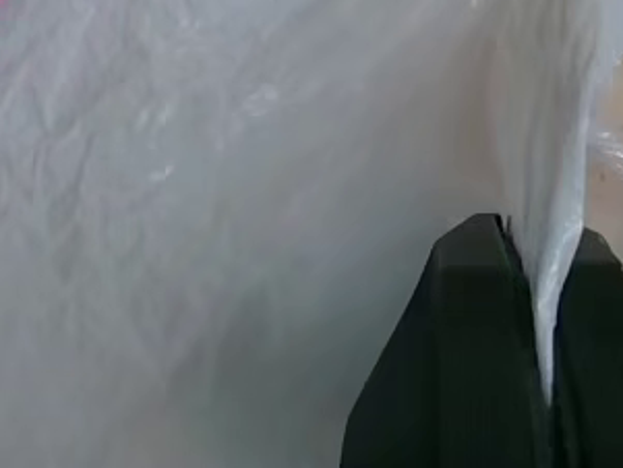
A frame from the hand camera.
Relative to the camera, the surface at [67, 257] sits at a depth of 13.6 cm.
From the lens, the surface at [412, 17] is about 13.3 cm away.
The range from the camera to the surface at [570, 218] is 7.4 cm.
